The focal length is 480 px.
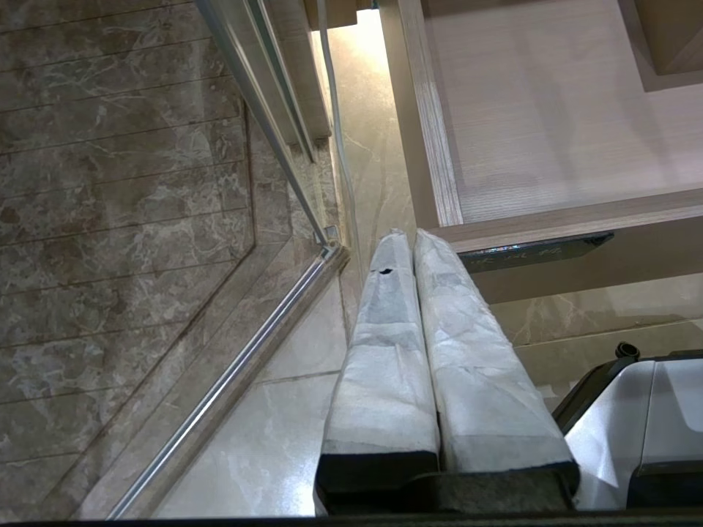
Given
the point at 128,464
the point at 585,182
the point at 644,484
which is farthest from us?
the point at 128,464

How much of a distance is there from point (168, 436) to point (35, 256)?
1.085ft

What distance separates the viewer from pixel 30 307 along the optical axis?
675 mm

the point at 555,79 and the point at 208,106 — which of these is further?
the point at 208,106

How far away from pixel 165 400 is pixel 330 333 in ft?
0.755

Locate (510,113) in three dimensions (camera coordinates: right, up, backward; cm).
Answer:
(15.0, 14.2, -44.6)

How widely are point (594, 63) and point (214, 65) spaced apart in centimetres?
55.7

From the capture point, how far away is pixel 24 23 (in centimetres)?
81.2

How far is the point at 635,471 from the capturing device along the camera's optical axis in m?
0.372

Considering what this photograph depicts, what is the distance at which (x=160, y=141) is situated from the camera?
0.729 metres

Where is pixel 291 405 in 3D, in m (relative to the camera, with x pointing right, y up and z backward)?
(-0.080, -0.188, -0.629)

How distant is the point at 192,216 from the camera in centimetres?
69.3

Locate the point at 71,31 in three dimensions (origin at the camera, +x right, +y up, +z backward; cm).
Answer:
(-45.9, 38.1, -79.9)

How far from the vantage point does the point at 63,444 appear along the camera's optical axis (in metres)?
0.625

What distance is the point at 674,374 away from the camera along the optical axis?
1.273 ft

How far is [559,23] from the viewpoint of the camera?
1.520ft

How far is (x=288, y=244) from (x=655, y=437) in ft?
1.531

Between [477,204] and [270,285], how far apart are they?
32.1 centimetres

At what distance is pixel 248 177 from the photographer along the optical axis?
704mm

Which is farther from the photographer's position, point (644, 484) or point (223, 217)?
point (223, 217)

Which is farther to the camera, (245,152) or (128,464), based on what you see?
(245,152)

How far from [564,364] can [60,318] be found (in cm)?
68.6

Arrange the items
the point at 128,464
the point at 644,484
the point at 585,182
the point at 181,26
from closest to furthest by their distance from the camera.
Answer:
the point at 644,484 → the point at 585,182 → the point at 128,464 → the point at 181,26
